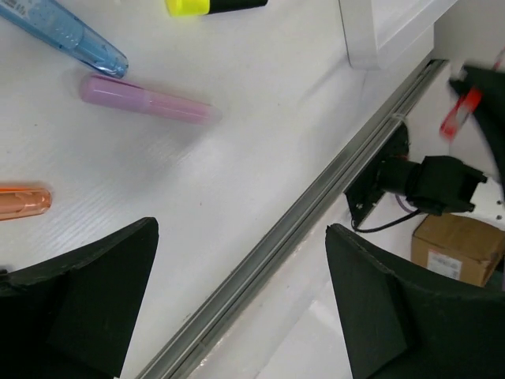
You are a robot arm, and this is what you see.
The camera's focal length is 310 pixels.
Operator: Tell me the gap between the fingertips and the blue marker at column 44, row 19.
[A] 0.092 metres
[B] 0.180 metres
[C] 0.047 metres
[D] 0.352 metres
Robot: [B] 0.180 metres
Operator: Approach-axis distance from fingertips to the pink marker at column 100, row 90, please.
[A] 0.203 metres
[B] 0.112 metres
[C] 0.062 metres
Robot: [B] 0.112 metres
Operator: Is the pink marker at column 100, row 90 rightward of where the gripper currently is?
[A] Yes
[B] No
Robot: [B] No
